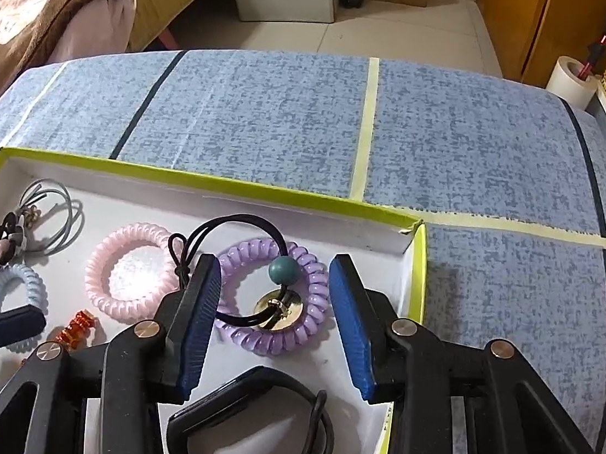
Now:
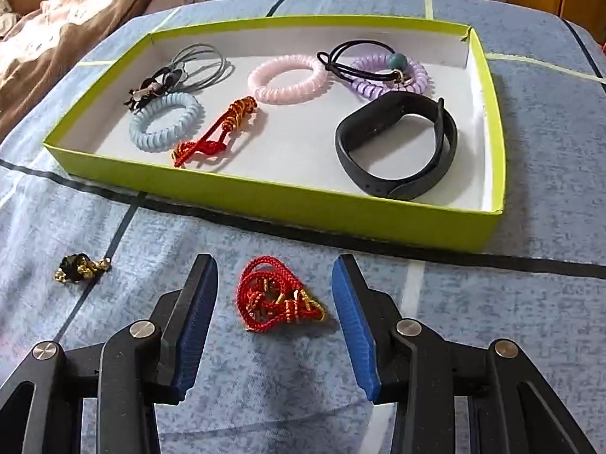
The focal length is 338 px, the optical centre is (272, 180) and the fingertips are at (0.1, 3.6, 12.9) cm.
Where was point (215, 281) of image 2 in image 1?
out of view
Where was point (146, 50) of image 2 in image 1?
[5, 166]
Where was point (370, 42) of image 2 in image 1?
[250, 220]
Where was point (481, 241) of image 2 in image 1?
out of view
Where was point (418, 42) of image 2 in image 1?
[330, 225]
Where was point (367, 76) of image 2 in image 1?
[229, 321]
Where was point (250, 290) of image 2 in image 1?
out of view
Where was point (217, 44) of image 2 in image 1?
[65, 180]
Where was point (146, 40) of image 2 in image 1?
[2, 154]
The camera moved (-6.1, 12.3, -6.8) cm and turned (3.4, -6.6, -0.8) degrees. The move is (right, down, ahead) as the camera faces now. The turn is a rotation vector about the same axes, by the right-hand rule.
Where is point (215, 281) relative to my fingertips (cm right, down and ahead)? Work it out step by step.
Same point in image 1: out of view, so can't triangulate
Depth by eye: about 11.1 cm
Right of the camera = (x - centre x) * depth / focal length = (215 - 272) * 11.1 / 338 = -1.9 cm
Down from the camera = (y - centre y) * depth / focal length = (281 - 180) * 11.1 / 338 = 3.3 cm
From the fingertips = (right, down, depth) - fingertips = (-1.9, 3.3, 11.1) - (0.1, 3.6, 12.9) = (-2.0, -0.3, -1.8) cm
Would closing now pinch that exact spot? maybe
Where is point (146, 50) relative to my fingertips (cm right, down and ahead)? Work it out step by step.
Same point in image 1: (5, 166)
Lens distortion: too large to triangulate
Depth by eye: about 28.4 cm
Right of the camera: about -11.8 cm
Down from the camera: about -12.2 cm
From the fingertips = (right, down, depth) - fingertips = (-11.8, -12.2, 28.4) - (0.1, 3.6, 12.9) = (-11.9, -15.8, 15.5) cm
Would closing now pinch that exact spot? no
